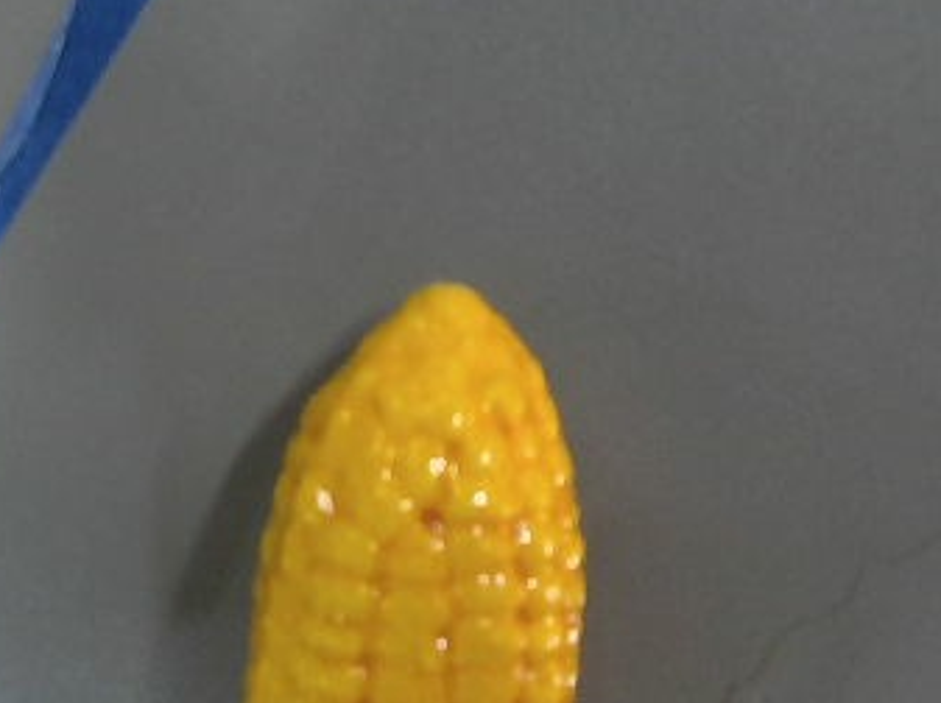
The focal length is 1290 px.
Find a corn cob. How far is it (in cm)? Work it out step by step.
Pixel: (420, 573)
Opposite edges: (259, 566), (583, 586)
Span in the image = √((583 − 259)² + (586 − 566)²) = 325 px
Physical span ≈ 3.8 cm
Distance from the camera = focal length × physical span ÷ span in the image = 1290 × 3.8 ÷ 325 = 15.1 cm
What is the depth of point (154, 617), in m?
0.178
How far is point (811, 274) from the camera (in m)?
0.167
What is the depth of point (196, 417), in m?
0.174
